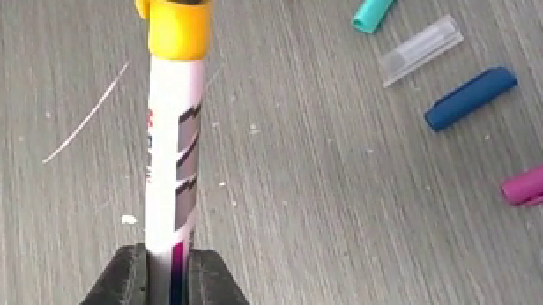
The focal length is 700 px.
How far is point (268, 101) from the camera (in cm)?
37.0
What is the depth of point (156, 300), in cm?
14.2
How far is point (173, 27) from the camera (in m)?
0.121
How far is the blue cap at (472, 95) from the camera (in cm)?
30.7
